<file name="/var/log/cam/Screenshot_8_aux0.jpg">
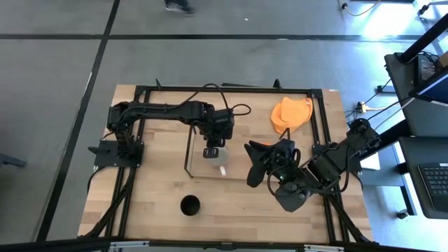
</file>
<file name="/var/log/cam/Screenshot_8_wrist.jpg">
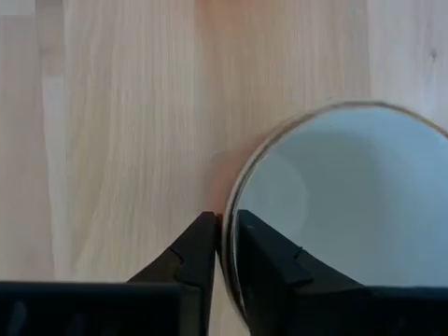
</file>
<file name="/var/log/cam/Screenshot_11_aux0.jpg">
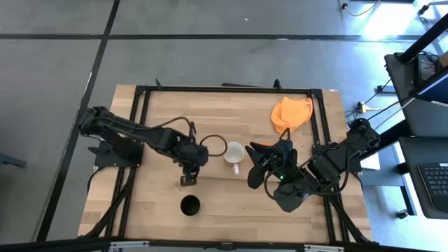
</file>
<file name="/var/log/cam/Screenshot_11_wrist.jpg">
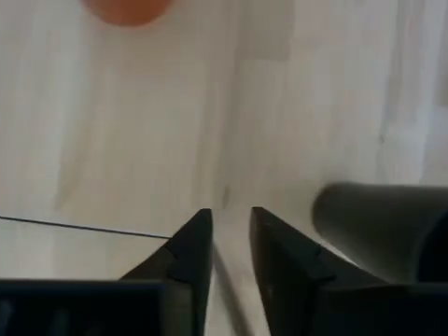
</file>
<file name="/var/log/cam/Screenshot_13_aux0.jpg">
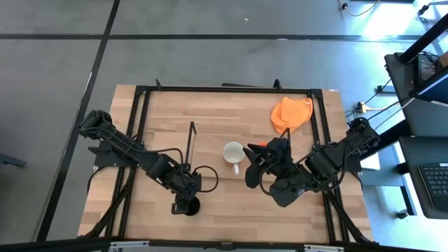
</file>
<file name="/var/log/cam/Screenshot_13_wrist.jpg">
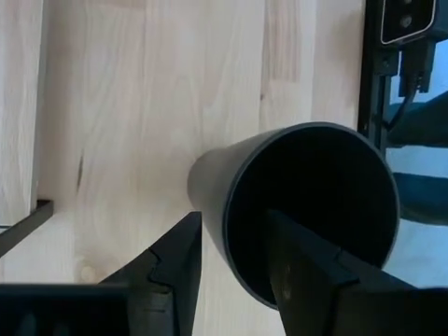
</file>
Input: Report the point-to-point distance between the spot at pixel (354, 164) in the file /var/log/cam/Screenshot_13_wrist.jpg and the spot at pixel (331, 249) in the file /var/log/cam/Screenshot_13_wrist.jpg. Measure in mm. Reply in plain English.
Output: Around 83 mm, point to point.
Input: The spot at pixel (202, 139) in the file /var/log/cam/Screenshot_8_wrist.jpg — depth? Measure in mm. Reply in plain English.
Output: 221 mm.
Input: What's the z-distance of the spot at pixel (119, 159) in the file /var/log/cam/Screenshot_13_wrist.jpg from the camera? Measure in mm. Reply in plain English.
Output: It's about 230 mm away.
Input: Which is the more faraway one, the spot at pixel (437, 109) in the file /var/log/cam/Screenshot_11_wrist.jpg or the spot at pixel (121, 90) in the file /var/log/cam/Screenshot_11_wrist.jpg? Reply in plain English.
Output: The spot at pixel (437, 109) in the file /var/log/cam/Screenshot_11_wrist.jpg is farther.
